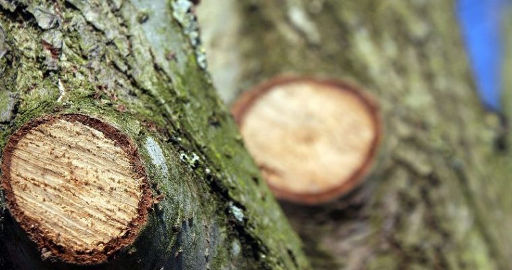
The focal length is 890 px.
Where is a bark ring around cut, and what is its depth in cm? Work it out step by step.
Location: (310, 136)
Edge pixels: (232, 111), (373, 156)
Size in pixels = √((373 − 232)² + (156 − 111)²) = 148 px
Real size ≈ 8.8 cm
Distance = focal length × real size ÷ size in pixels = 890 × 8.8 ÷ 148 = 52.9 cm
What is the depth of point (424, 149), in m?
0.554
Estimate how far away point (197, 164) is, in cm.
39.5
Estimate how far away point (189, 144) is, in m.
0.396
